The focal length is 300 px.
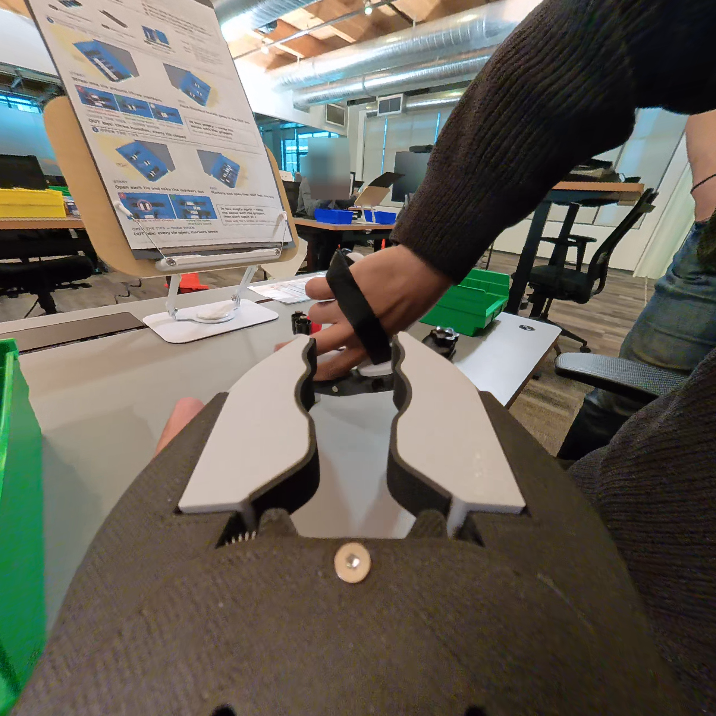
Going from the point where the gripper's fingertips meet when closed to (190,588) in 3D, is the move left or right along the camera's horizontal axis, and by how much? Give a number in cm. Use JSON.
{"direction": "left", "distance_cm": 2.5}

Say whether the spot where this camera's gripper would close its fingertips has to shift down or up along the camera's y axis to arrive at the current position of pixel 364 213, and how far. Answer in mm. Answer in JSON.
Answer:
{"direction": "up", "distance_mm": 1401}

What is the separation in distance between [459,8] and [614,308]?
453.7cm

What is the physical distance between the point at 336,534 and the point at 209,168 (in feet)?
1.891

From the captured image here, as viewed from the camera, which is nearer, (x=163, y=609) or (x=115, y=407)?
(x=163, y=609)

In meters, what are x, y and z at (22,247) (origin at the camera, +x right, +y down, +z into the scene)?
(-1.512, -0.497, 1.356)

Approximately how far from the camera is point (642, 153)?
4.940m

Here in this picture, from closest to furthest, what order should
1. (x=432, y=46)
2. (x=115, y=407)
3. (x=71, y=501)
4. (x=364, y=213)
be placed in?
(x=71, y=501), (x=115, y=407), (x=364, y=213), (x=432, y=46)

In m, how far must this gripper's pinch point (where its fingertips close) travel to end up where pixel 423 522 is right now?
0.096

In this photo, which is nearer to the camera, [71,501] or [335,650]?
[335,650]

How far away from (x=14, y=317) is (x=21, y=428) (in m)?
2.941

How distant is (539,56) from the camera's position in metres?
0.190

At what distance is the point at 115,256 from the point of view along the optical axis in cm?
41.4

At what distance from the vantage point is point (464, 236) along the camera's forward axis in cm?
22.2

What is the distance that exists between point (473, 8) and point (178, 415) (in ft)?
20.760

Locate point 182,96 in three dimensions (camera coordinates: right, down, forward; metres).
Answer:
(-0.285, -0.425, 0.488)

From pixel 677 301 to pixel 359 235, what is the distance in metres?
2.489

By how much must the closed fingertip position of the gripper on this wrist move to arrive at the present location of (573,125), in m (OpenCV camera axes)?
(0.144, -0.145, 0.054)

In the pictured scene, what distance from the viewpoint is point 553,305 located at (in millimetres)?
3424

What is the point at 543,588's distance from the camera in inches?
1.86

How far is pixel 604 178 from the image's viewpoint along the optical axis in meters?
1.413

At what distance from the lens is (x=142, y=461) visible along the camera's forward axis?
29.5 centimetres

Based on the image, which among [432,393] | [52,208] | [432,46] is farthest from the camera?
[432,46]

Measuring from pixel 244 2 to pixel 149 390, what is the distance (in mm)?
4708

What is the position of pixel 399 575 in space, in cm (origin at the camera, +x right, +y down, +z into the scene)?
(0.7, 3.5, 4.9)

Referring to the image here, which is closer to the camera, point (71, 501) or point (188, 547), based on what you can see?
point (188, 547)

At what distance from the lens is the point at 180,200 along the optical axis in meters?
0.467
